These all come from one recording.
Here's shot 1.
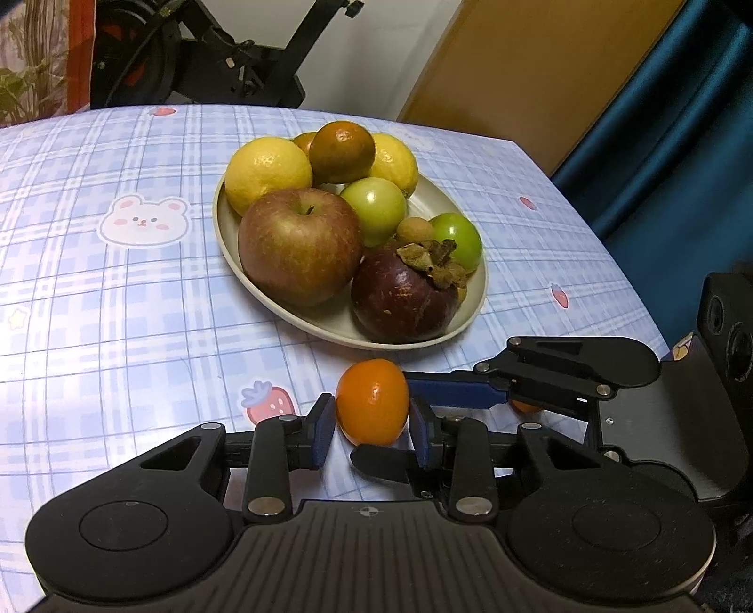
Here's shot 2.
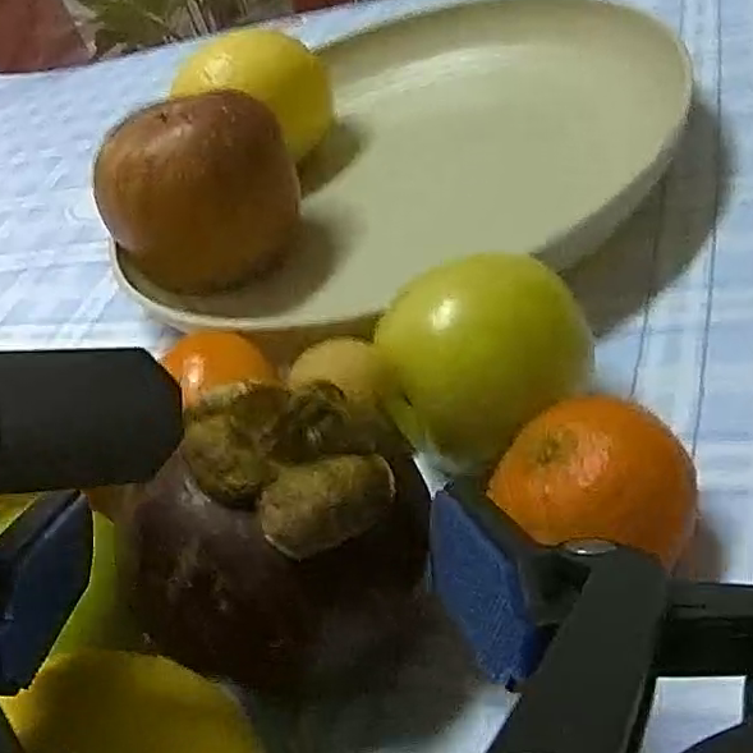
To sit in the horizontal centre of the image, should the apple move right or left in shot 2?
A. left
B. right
B
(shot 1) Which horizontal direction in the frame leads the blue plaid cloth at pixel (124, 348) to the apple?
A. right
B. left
A
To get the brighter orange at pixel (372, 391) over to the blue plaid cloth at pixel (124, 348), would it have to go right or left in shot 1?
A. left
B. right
A
